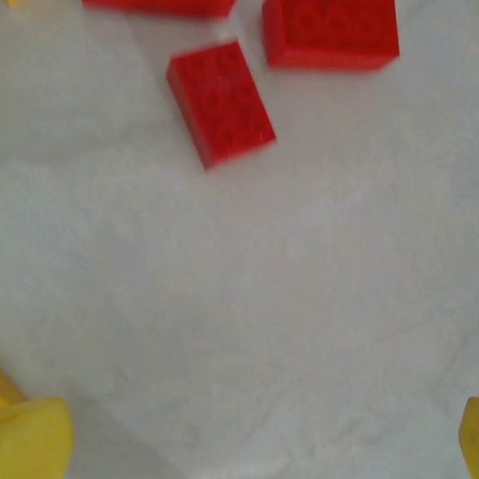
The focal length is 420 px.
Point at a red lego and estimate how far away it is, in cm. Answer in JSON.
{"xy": [210, 80], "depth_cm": 17.9}
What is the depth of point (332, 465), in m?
0.220
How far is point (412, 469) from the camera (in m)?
0.238
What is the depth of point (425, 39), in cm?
24.2
